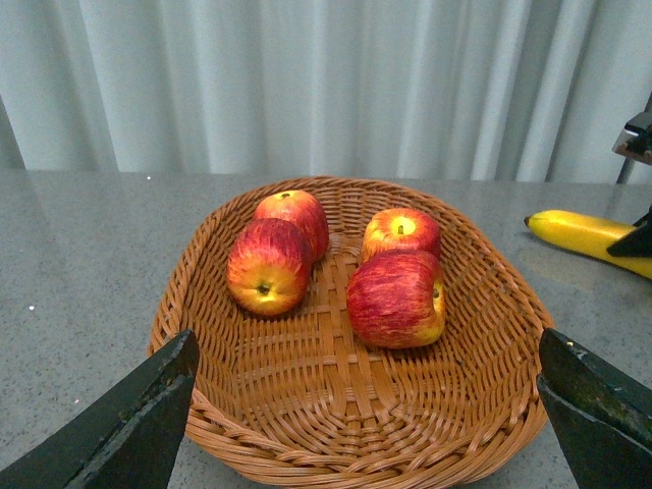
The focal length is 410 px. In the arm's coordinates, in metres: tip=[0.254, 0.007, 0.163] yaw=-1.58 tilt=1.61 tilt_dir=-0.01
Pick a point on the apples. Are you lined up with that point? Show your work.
Apples: pixel (394, 297)
Spot straight below the gripper: below the image
Error right in the image ≈ 0.037 m
Error up in the image ≈ 0.131 m
Image right, in the arm's axes = (cos(yaw), sin(yaw)) = (cos(-1.58), sin(-1.58)) = (-0.009, -1.000)
Image up, in the arm's axes = (-sin(yaw), cos(yaw)) = (1.000, -0.009)
Move = error right × image right + error up × image up = 0.037 × (-0.009, -1.000) + 0.131 × (1.000, -0.009) = (0.131, -0.038) m
New position = tip + move = (0.254, 0.007) + (0.131, -0.038) = (0.385, -0.031) m
Distance to move = √(0.131² + (-0.038)²) = 0.136 m
Lined up (within 0.02 m)? 0.136 ≥ 0.02, so no
